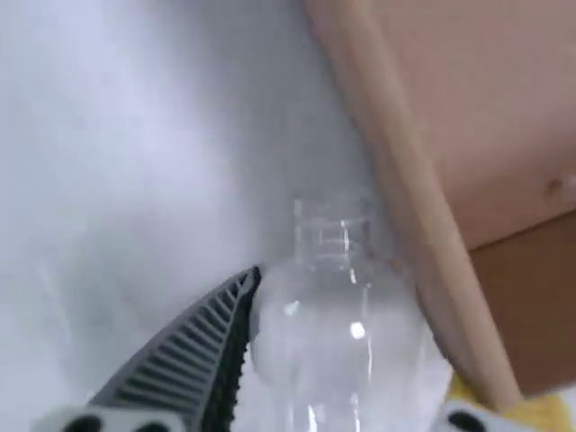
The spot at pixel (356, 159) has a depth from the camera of 12.1 centimeters.
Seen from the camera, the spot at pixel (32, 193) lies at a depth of 12.5 centimeters.
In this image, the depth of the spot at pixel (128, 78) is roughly 11.7 centimeters.
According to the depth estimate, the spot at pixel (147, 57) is 11.5 centimeters from the camera.
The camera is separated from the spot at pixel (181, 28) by 11.3 centimeters.
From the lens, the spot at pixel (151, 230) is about 12.8 centimeters away.
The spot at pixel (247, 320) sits 11.1 centimeters from the camera.
